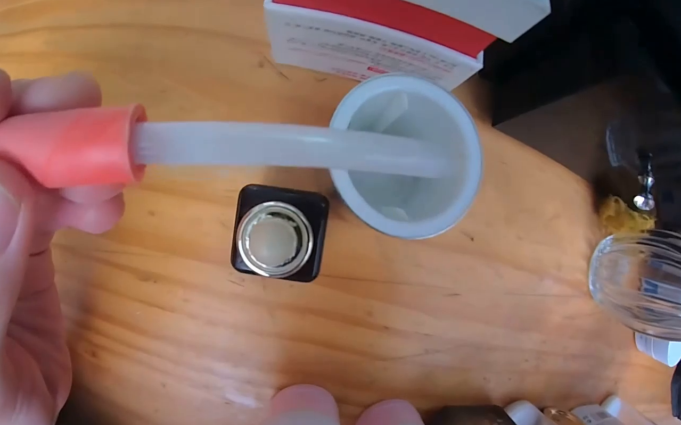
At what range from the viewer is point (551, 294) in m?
0.148

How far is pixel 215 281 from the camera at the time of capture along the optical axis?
0.417 ft

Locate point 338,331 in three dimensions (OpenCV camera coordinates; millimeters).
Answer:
(0, 51, 134)

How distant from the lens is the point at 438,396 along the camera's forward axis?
14.1cm

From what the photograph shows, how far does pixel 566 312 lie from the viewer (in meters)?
0.150

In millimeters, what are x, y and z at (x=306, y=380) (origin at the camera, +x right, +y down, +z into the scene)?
(-13, 75, 133)

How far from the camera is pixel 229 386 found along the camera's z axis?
0.420 feet

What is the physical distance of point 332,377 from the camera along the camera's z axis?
0.441ft

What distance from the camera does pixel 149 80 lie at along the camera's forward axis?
123mm

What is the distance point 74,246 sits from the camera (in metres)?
0.116

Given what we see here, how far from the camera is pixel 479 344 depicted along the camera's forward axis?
142mm
